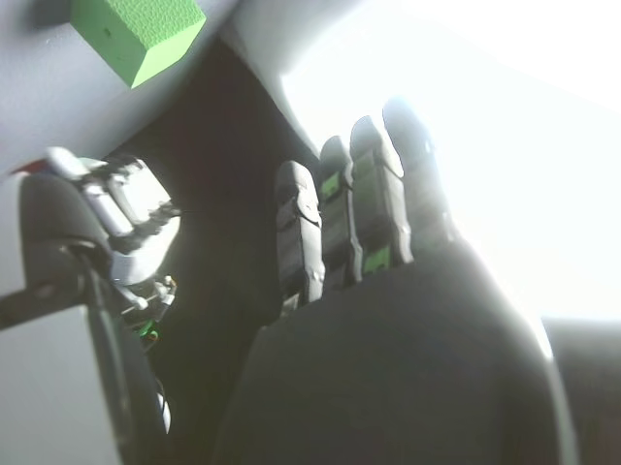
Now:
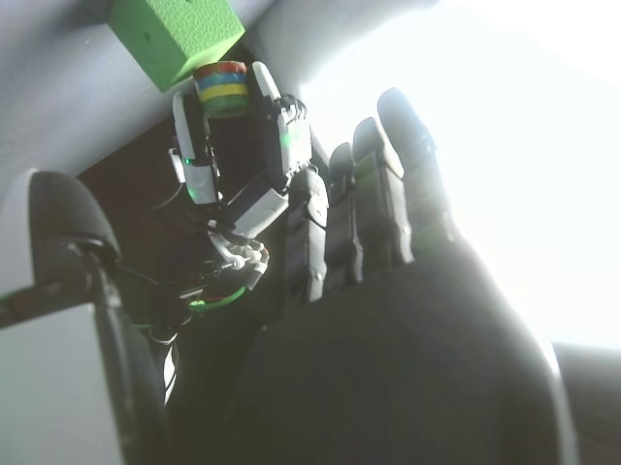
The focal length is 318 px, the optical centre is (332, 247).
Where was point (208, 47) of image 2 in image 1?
[167, 37]
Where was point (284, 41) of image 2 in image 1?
[261, 31]
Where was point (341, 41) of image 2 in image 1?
[317, 27]
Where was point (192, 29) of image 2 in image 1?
[150, 20]
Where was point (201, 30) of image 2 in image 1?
[160, 20]
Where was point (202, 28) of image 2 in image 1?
[160, 18]
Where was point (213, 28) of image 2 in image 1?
[173, 18]
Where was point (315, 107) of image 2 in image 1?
[298, 97]
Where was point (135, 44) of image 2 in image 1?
[97, 40]
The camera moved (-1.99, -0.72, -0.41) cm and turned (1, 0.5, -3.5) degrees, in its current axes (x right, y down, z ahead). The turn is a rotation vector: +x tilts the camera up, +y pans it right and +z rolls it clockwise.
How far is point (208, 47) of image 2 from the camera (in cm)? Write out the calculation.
Match in image 1: (167, 37)
Lens distortion: small
Corrected for the turn = (167, 37) rotated by (-1, -0.5, 3.5) degrees = (178, 34)
Disparity in x = 178 - 208 = -30 px
Pixels from centre = 178 - 332 = -154 px
Depth = (focal length · move right - pixels from centre · move ahead) / disparity = (318 · (-1.99) - (-154) · (-0.41)) / (-30) = (-632.82 - 63.14) / (-30) = -695.96 / (-30) = 23.2 cm
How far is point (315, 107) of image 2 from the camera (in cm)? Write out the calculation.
Match in image 1: (298, 97)
Lens distortion: small
Corrected for the turn = (298, 97) rotated by (-1, -0.5, 3.5) degrees = (304, 102)
Disparity in x = 304 - 315 = -11 px
Pixels from centre = 304 - 332 = -28 px
Depth = (focal length · move right - pixels from centre · move ahead) / disparity = (318 · (-1.99) - (-28) · (-0.41)) / (-11) = (-632.82 - 11.48) / (-11) = -644.3 / (-11) = 58.6 cm
